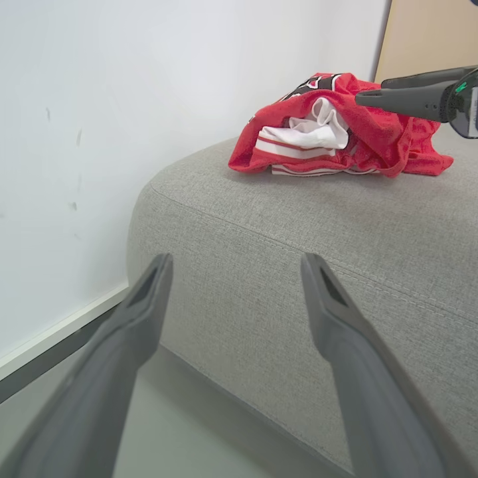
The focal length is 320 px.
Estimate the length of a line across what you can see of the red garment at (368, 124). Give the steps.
Actual size ≈ 20.9 cm
Opposite edges: (249, 121), (437, 127)
Size in the image = √((437 − 249)² + (127 − 121)²) = 188 px
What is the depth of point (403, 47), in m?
1.093
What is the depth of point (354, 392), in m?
0.075
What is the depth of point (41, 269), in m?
0.449
